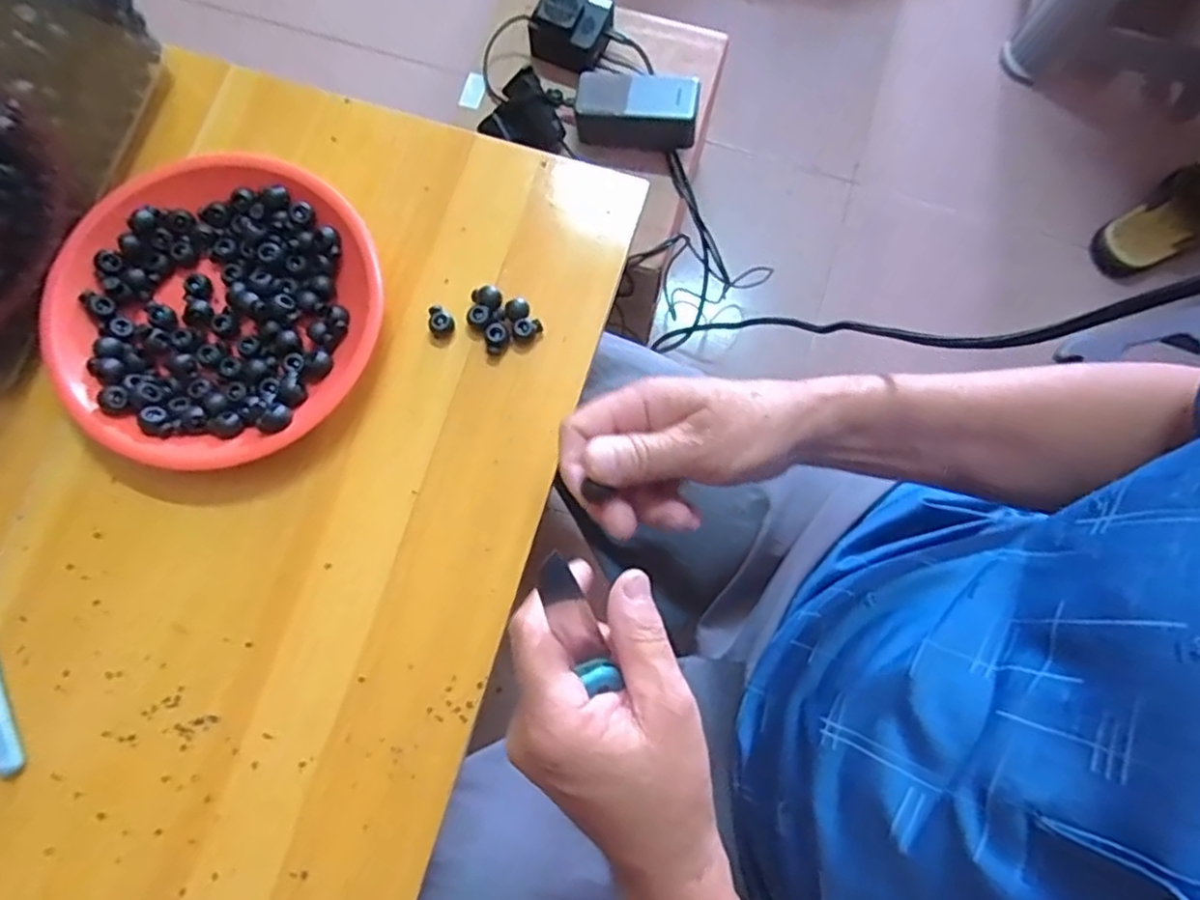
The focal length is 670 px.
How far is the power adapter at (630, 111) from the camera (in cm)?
72.7
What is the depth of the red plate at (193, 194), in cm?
41.2
